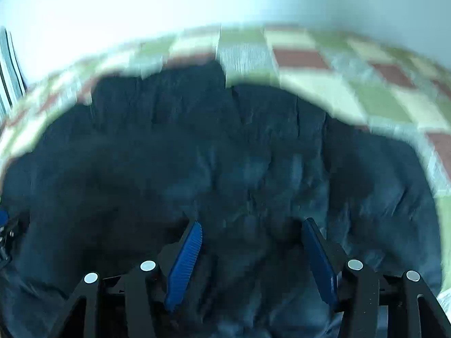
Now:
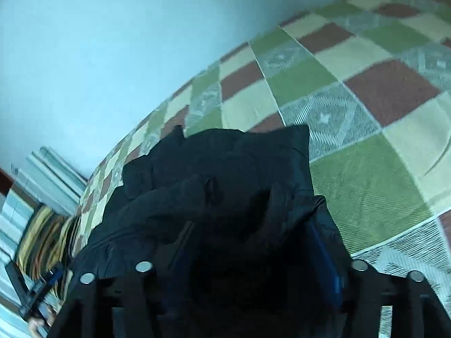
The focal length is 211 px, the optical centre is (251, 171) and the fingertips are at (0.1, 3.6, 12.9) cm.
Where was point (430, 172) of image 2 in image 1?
out of view
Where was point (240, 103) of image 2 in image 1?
[311, 84]
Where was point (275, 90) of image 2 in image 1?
[361, 96]
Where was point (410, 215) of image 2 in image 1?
out of view
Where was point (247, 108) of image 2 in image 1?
[322, 94]
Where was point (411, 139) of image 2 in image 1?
out of view
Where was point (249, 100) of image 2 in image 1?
[323, 87]
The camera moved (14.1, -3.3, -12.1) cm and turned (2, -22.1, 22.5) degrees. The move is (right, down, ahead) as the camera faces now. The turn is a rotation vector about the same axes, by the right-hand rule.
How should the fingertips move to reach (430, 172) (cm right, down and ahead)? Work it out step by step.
In image 1: out of view, so can't triangulate
Estimated depth ≈ 13.1 cm
Right of the camera ≈ 15.1 cm
Down from the camera ≈ 0.1 cm
From the fingertips = (right, down, depth) − fingertips = (15.1, 0.1, 13.1) − (0.1, 3.6, 12.9) = (15.0, -3.5, 0.2) cm
Would the fingertips close on that exact spot? no
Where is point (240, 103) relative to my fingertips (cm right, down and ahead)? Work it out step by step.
In image 1: (311, 84)
Lens distortion: large, but it has little effect on this depth
Without the rotation = (311, 84) rotated by (-2, 22.1, -22.5) degrees = (364, 42)
Shift in x = 364 − 240 = 124 px
Pixels from centre = 364 − 251 = 113 px
Depth = (focal length × move right − pixels from centre × move ahead) / shift = (211 × 14.1 − 113 × (-12.1)) / 124 = (2975.1 − (-1367.3)) / 124 = 4342.4 / 124 = 35.0 cm
Right of the camera ≈ -1.9 cm
Down from the camera ≈ -11.7 cm
From the fingertips = (right, down, depth) − fingertips = (-1.9, -11.7, 35.0) − (0.1, 3.6, 12.9) = (-2.0, -15.3, 22.1) cm
Would the fingertips close on that exact spot? no
